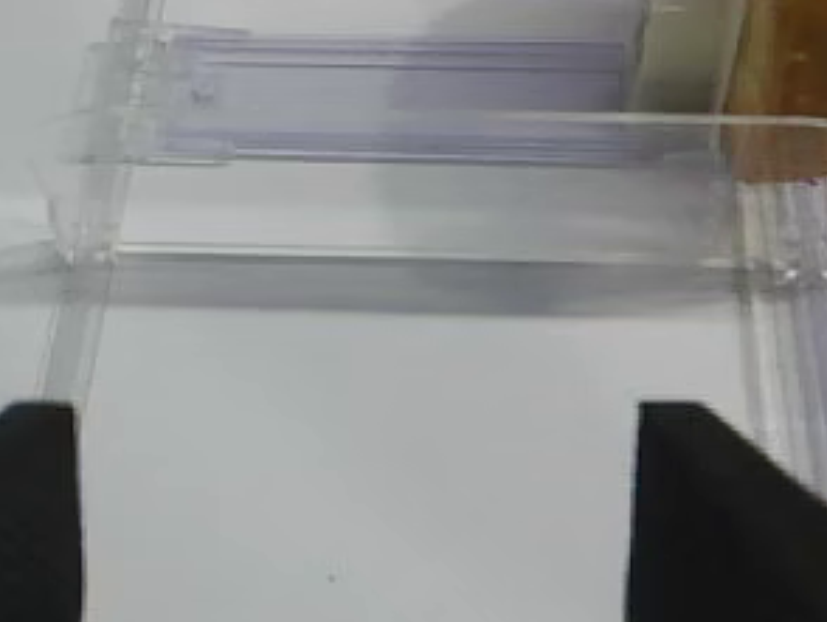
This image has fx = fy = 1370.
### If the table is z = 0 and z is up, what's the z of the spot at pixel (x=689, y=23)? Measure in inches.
1.4 inches.

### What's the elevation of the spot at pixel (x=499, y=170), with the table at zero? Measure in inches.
0.0 inches.

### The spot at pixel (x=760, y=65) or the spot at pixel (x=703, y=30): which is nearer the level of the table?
The spot at pixel (x=703, y=30).

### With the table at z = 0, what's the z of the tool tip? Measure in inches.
6.4 inches.

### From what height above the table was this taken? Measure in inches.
10.9 inches.

